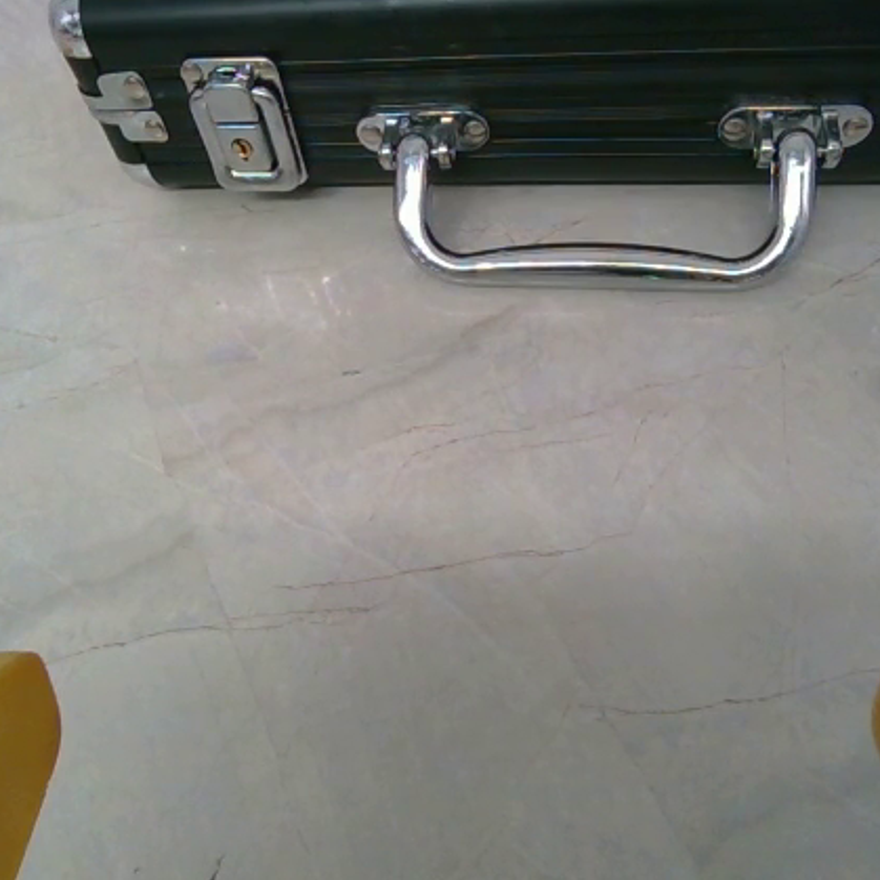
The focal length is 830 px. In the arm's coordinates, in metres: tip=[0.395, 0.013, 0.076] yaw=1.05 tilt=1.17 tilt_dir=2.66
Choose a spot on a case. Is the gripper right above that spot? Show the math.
Case: pixel (587, 1)
Going straight down, the gripper lands at: (499, 829)
Gap right in the image ≈ 0.031 m
Gap up in the image ≈ 0.159 m
Image right, in the arm's axes = (cos(yaw), sin(yaw)) = (cos(1.05), sin(1.05)) = (0.498, 0.867)
Image up, in the arm's axes = (-sin(yaw), cos(yaw)) = (-0.867, 0.498)
Move = gap right × image right + gap up × image up = 0.031 × (0.498, 0.867) + 0.159 × (-0.867, 0.498) = (-0.122, 0.106) m
New position = tip + move = (0.395, 0.013) + (-0.122, 0.106) = (0.273, 0.119) m
Distance to move = √((-0.122)² + 0.106²) = 0.162 m
Lined up (within 0.02 m)? 0.162 ≥ 0.02, so no
